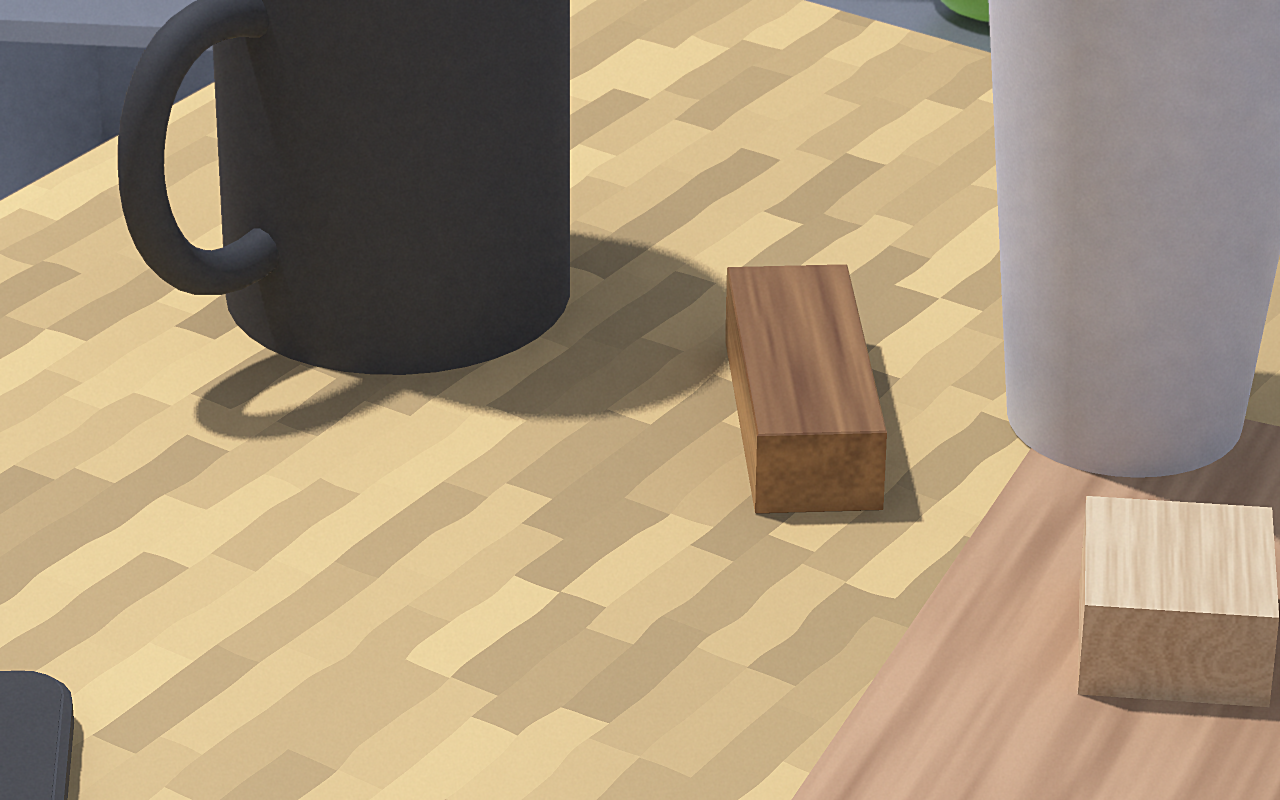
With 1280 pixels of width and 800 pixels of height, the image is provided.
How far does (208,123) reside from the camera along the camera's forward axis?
95.5cm

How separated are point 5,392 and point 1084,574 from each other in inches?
9.63

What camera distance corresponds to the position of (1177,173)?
769mm

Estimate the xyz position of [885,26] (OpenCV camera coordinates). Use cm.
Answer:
(6.4, -9.7, 100.8)

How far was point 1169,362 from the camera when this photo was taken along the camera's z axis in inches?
31.35

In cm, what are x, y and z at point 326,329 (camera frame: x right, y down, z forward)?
(-6.8, -1.5, 84.6)

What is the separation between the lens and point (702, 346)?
86.1 centimetres

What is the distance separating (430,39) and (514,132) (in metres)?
0.033

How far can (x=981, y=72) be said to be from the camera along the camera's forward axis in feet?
3.229

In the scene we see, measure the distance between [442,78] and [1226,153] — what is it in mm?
165

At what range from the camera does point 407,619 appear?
2.511 ft

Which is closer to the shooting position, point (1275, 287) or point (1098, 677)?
point (1098, 677)

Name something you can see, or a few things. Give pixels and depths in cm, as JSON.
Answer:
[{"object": "block", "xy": [804, 390], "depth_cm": 80.6}]

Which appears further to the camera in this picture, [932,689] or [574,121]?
[574,121]

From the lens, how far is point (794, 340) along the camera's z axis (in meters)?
0.825

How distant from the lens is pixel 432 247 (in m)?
0.834

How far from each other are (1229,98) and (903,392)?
11.7 centimetres

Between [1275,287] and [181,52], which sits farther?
[1275,287]
